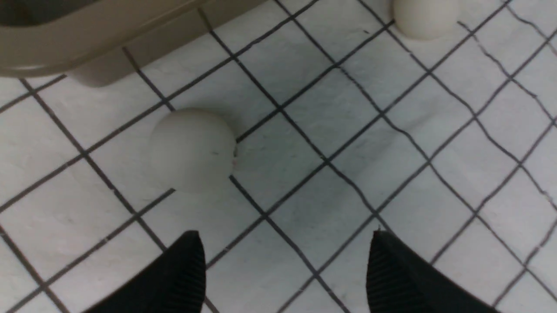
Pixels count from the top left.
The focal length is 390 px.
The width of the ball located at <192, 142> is 4 cm.
